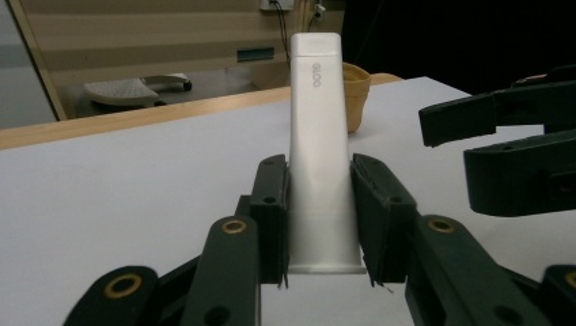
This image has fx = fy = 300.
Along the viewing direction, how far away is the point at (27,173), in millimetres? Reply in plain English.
Seen from the camera, the point at (27,173) lies at a depth of 280 millimetres.

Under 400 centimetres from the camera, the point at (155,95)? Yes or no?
yes

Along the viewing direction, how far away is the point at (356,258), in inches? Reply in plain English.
The camera sees the point at (356,258) at a depth of 3.2 inches.

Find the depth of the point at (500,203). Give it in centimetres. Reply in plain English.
The range from the camera to the point at (500,203) is 9.8 centimetres.

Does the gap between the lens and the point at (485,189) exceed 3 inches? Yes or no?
yes

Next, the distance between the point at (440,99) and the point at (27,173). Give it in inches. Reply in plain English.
The vector from the point at (440,99) to the point at (27,173) has a length of 23.2 inches.

